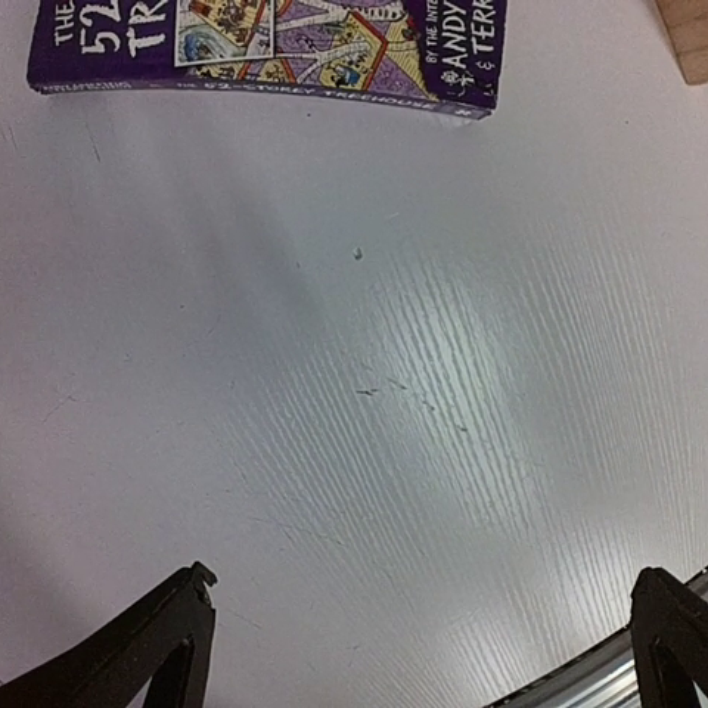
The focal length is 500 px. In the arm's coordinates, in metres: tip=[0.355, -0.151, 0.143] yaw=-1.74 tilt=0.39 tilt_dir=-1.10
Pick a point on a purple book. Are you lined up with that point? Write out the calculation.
Purple book: at (428, 55)
Spot straight below the gripper: (329, 400)
Offset right in the image: about 0.039 m
Offset up in the image: about 0.148 m
Image right, in the arm's axes = (cos(yaw), sin(yaw)) = (cos(-1.74), sin(-1.74)) = (-0.168, -0.986)
Image up, in the arm's axes = (-sin(yaw), cos(yaw)) = (0.986, -0.168)
Move = offset right * image right + offset up * image up = 0.039 * (-0.168, -0.986) + 0.148 * (0.986, -0.168) = (0.139, -0.063) m
New position = tip + move = (0.355, -0.151) + (0.139, -0.063) = (0.494, -0.214) m
Length of the move = sqrt(0.139^2 + (-0.063)^2) = 0.153 m
Lined up (within 0.02 m)? 0.153 >= 0.02, so no
